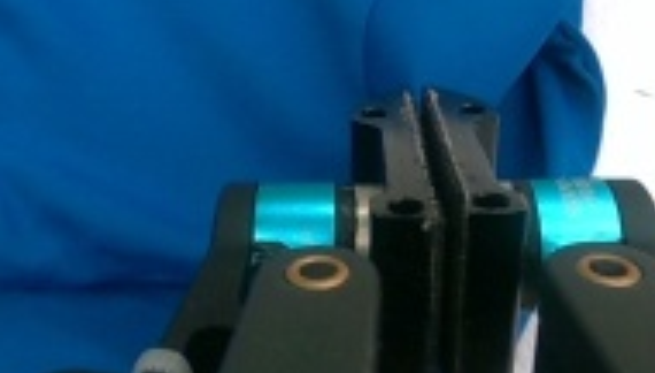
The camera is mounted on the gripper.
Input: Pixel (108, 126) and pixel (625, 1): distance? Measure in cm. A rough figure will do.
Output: ~11 centimetres
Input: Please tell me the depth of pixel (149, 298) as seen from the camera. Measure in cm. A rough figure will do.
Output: 13 centimetres, roughly.
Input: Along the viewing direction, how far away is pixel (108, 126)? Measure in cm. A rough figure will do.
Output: 15 centimetres from the camera.
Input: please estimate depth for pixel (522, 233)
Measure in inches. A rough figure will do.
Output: It's about 3 inches away.
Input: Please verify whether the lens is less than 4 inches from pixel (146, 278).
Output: no
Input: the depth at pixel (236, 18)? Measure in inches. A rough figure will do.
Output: Approximately 6 inches.
